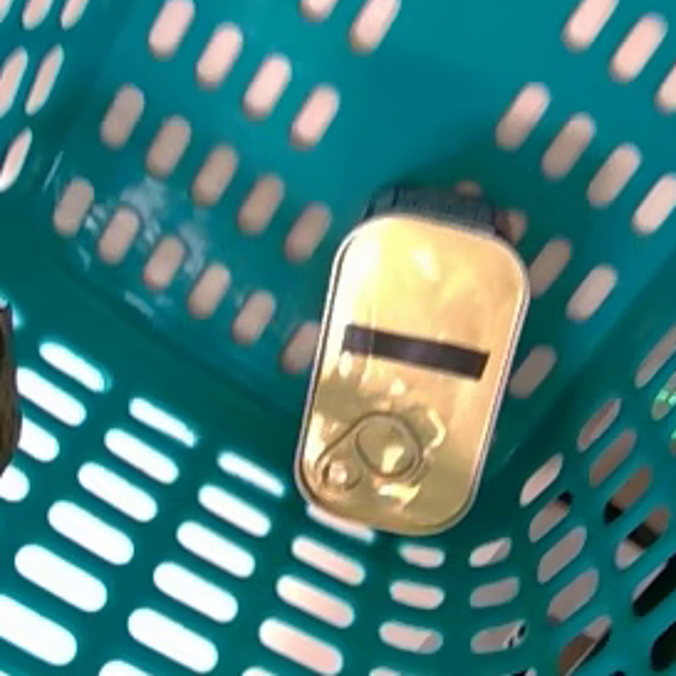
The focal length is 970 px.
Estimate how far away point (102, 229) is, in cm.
32.9
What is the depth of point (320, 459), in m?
0.293
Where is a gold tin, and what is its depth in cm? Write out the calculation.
Location: (414, 367)
Edge pixels: (369, 529), (453, 193)
Size in the image = √((453 − 369)² + (529 − 193)²) = 346 px
True size ≈ 10.7 cm
Distance = focal length × true size / size in the image = 970 × 10.7 / 346 = 30.0 cm
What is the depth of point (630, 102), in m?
0.305
